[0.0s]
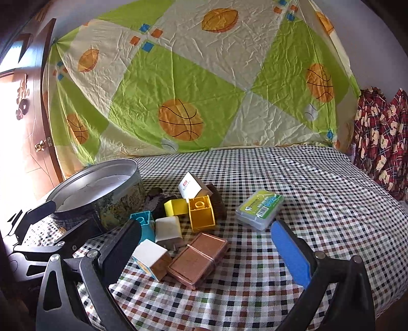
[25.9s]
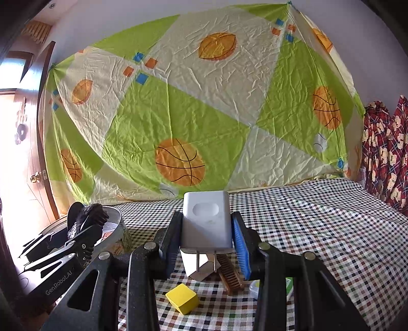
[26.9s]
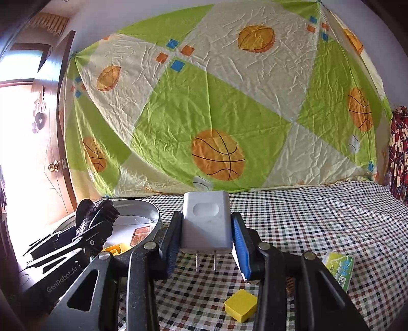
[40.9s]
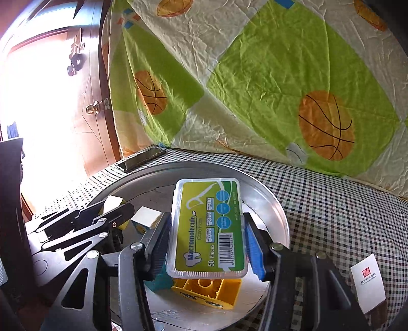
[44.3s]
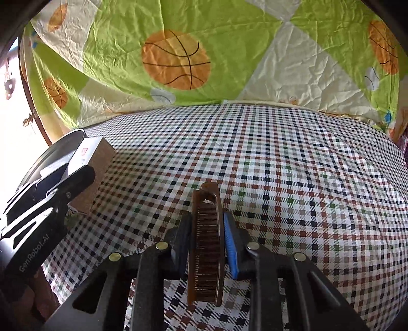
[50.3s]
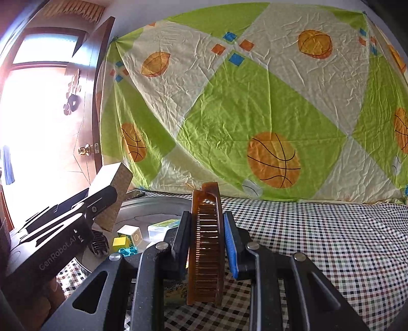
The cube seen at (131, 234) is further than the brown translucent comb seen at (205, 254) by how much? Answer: 0.155 metres
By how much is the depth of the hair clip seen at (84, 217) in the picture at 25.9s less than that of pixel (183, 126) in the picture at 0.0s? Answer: 0.381 metres
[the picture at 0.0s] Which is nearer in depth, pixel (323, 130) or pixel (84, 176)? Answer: pixel (84, 176)
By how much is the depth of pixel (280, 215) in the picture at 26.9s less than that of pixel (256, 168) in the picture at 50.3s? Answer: 0.096 metres
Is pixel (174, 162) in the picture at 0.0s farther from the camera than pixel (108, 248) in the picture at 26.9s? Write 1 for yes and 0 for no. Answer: 1
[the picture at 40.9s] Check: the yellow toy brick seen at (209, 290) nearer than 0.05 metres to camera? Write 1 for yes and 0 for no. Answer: 0
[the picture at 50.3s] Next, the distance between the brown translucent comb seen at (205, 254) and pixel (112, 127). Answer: 0.718 metres
